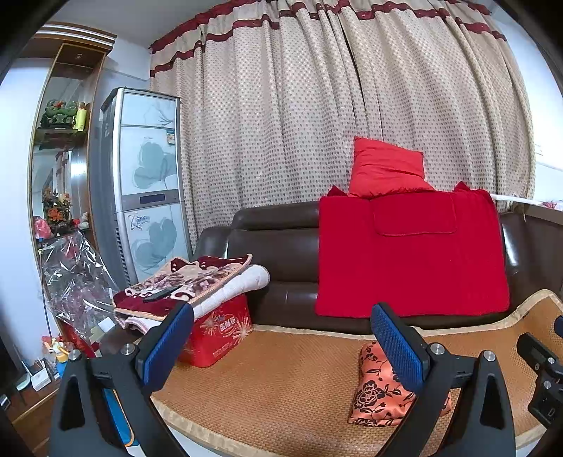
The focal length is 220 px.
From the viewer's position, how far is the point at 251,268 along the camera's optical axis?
81.6 cm

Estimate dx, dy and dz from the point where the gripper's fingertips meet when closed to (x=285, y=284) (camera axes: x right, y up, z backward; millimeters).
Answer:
(21, -143, -750)

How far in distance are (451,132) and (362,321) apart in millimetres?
962

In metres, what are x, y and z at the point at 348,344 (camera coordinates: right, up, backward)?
(0.224, -0.342, -0.629)

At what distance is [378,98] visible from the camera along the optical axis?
2.818 ft

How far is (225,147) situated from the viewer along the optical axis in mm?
1234

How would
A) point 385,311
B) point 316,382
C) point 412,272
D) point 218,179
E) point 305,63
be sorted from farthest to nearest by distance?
1. point 218,179
2. point 305,63
3. point 412,272
4. point 316,382
5. point 385,311

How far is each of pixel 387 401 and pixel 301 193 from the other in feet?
3.328

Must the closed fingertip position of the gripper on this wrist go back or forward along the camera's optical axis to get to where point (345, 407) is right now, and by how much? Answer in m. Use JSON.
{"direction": "forward", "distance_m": 0.257}

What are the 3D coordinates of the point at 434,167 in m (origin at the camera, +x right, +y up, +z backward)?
(0.755, 0.358, -0.812)

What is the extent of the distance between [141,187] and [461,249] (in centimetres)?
161.5

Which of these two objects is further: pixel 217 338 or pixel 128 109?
pixel 128 109

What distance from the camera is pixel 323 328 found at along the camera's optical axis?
0.759 meters

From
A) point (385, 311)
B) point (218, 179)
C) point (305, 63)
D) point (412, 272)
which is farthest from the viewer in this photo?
point (218, 179)

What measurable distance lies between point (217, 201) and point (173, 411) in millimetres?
1194

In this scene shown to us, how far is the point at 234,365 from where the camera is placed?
23.25 inches

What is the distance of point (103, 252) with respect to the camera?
987mm

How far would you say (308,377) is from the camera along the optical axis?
20.23 inches

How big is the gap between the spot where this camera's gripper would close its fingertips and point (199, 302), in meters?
0.505

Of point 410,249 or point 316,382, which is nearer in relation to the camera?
point 316,382

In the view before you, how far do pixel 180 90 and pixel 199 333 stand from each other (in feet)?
5.494

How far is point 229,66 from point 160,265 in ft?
4.697

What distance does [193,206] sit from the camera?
55.59 inches

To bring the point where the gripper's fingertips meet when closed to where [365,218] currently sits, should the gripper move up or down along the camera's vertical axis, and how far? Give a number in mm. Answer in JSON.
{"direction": "up", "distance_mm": 124}

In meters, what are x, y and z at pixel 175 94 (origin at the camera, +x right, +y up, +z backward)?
(-0.807, 1.139, -1.239)

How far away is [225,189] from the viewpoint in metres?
1.298

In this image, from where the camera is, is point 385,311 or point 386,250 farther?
point 386,250
